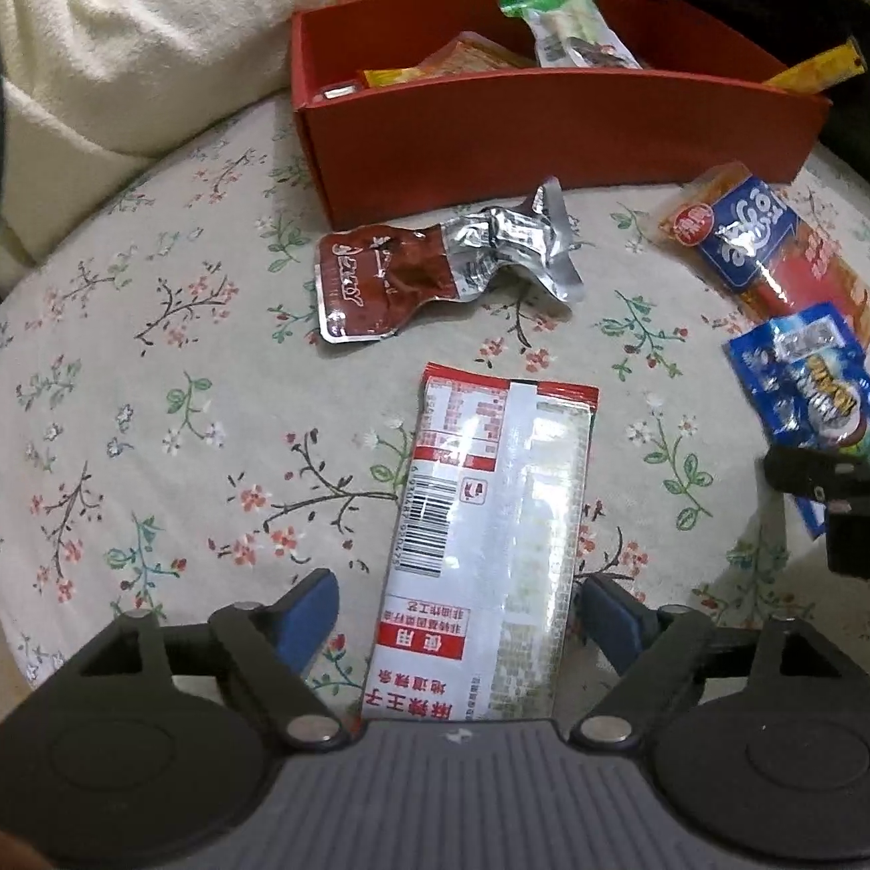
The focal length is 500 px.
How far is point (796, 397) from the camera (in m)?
0.168
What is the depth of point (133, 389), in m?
0.183
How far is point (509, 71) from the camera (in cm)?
15.1
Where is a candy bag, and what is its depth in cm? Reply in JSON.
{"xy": [806, 379], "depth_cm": 16.7}
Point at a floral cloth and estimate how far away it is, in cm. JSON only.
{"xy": [166, 442], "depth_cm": 17.5}
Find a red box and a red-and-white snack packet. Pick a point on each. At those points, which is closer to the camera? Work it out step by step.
Red box: pixel (433, 143), depth ≈ 17.6 cm
Red-and-white snack packet: pixel (471, 630), depth ≈ 14.6 cm
Compare the depths: 14.6 < 17.6
Closer: red-and-white snack packet
